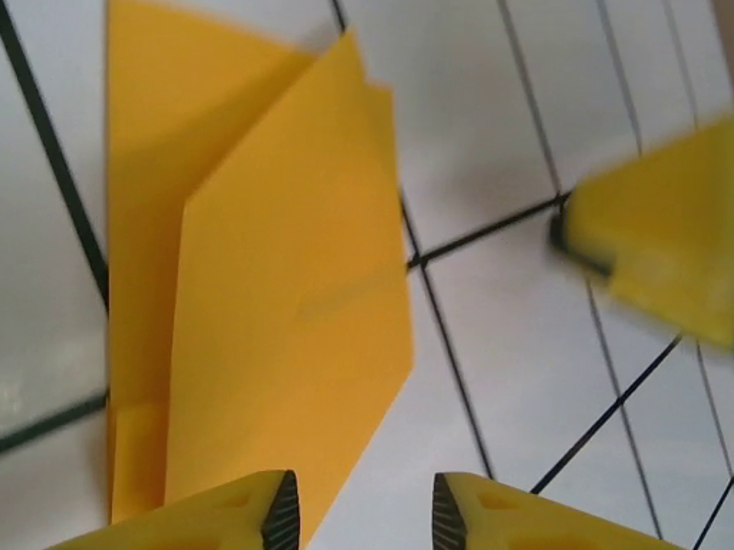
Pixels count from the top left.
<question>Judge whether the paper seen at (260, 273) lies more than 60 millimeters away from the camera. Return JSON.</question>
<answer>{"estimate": true}</answer>
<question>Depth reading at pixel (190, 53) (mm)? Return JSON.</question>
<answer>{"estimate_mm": 150}</answer>
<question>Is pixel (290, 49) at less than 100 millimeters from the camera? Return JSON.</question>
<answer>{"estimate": false}</answer>
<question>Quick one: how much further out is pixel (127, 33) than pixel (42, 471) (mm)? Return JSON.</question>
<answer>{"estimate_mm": 26}</answer>
